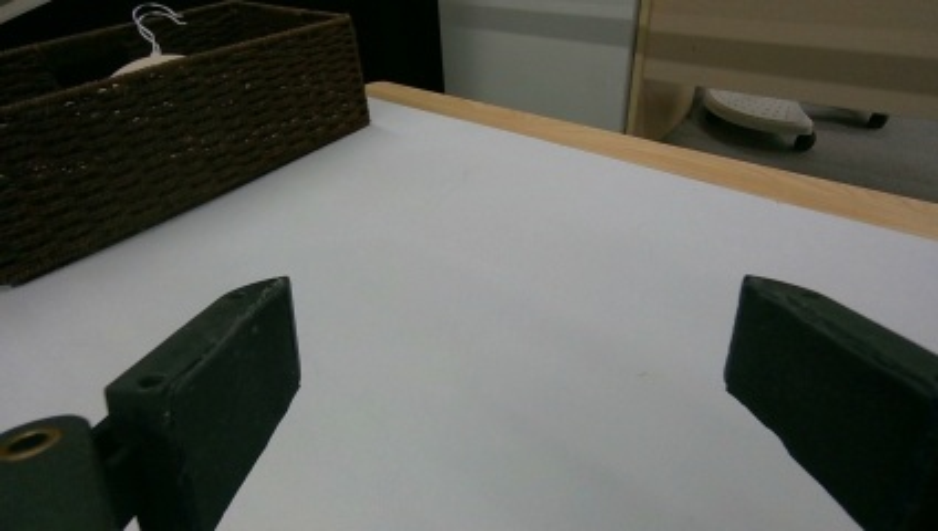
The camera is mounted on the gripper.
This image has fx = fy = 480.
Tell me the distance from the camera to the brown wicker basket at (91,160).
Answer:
around 37.8 centimetres
